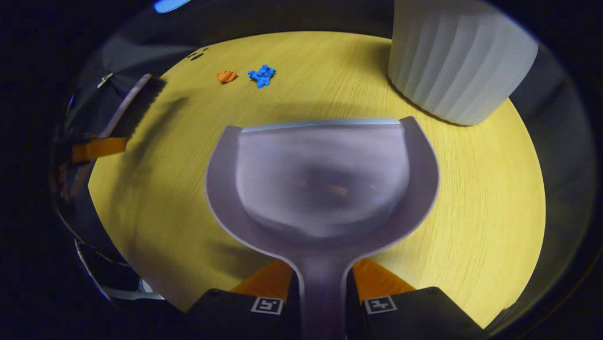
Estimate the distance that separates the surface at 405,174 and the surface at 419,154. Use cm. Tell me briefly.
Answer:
The surface at 419,154 lies at a distance from the surface at 405,174 of about 2.6 cm.
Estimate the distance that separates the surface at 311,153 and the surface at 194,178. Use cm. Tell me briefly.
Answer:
The surface at 194,178 lies at a distance from the surface at 311,153 of about 14.9 cm.
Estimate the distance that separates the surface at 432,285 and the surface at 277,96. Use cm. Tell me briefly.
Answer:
The surface at 277,96 lies at a distance from the surface at 432,285 of about 31.6 cm.
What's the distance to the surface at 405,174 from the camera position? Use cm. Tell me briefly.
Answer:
Along the camera's viewing axis, the surface at 405,174 is 15.0 cm out.
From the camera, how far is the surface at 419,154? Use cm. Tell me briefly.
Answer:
The distance from the camera to the surface at 419,154 is 13.9 cm.
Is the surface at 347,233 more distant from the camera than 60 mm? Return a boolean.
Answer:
true
